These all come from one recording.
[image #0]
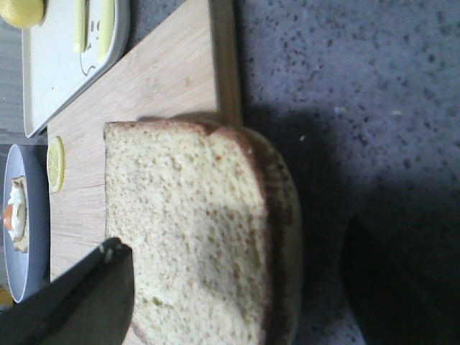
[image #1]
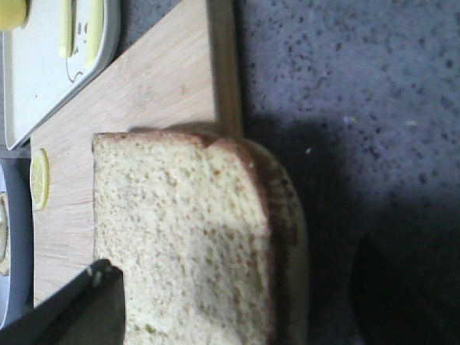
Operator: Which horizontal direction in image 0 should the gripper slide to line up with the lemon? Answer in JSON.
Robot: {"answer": "left"}
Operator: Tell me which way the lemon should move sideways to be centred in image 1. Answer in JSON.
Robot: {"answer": "right"}
